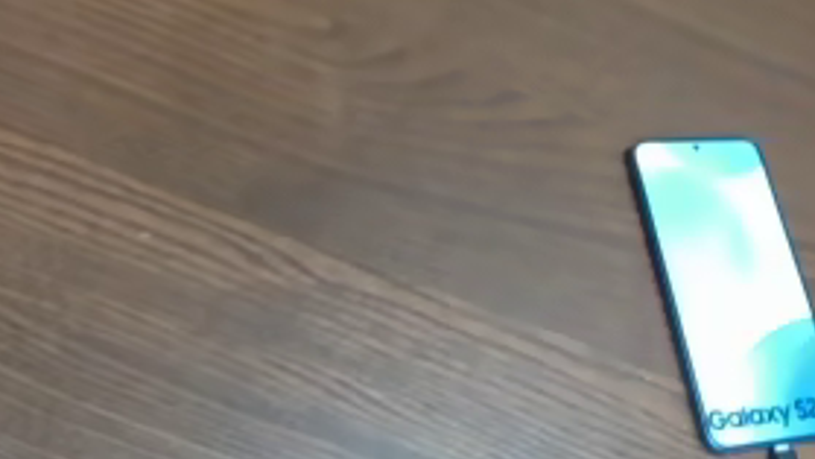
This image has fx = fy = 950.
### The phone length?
15.3 cm

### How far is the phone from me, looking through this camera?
44.7 cm

